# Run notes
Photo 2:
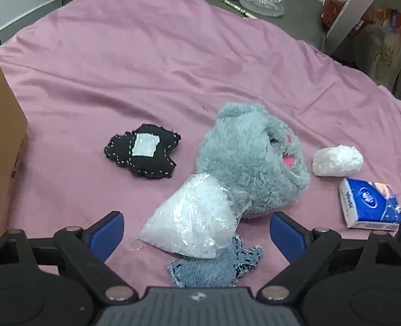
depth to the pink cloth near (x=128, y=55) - 321 mm
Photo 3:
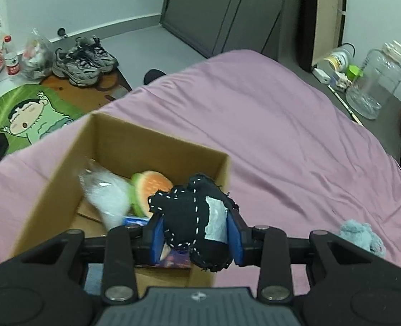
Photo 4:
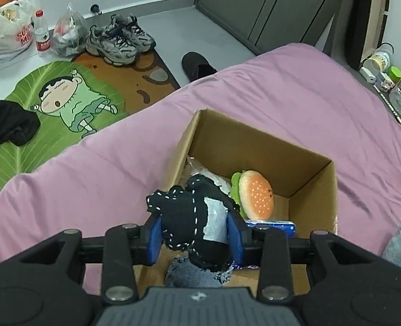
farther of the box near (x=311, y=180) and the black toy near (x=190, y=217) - The box
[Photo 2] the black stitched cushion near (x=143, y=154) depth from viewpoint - 231 mm
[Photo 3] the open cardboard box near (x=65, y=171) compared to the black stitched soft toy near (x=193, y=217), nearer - The black stitched soft toy
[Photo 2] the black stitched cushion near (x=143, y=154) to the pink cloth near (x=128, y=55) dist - 166 mm
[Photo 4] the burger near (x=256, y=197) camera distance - 273 mm
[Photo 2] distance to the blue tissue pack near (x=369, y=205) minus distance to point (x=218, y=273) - 41 mm
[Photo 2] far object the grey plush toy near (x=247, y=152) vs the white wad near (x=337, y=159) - The white wad
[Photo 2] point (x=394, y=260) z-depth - 72 mm
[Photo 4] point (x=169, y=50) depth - 1143 mm
